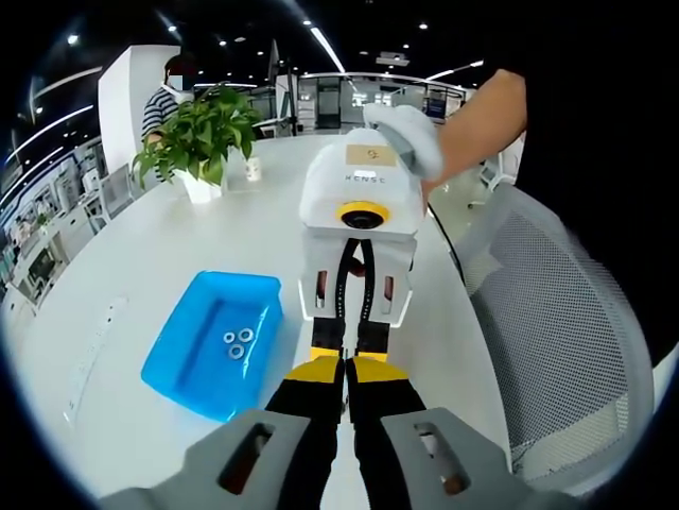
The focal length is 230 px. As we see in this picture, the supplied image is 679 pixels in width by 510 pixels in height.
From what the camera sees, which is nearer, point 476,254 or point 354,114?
point 476,254

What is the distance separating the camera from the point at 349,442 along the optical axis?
15.0 cm

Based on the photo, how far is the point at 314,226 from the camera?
139 millimetres

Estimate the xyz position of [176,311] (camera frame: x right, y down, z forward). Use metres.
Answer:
(-0.193, 0.065, 0.200)

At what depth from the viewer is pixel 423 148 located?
10.7 cm

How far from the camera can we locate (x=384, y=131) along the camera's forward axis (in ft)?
0.365

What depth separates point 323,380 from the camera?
0.084m

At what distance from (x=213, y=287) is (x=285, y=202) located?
323 millimetres

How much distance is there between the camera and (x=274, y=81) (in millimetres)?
1379

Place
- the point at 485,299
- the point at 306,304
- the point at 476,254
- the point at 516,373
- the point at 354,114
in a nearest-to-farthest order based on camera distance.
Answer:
1. the point at 306,304
2. the point at 516,373
3. the point at 485,299
4. the point at 476,254
5. the point at 354,114

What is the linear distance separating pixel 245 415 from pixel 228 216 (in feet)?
1.711

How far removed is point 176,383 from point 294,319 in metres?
0.173

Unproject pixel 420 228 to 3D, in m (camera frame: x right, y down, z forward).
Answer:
(0.156, -0.053, 0.431)

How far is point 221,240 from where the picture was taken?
1.326 feet

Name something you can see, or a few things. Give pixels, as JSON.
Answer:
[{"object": "mesh chair", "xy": [562, 340]}]

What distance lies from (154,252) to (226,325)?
322mm

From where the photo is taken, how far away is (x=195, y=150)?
43.0cm

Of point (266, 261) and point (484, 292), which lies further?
point (266, 261)
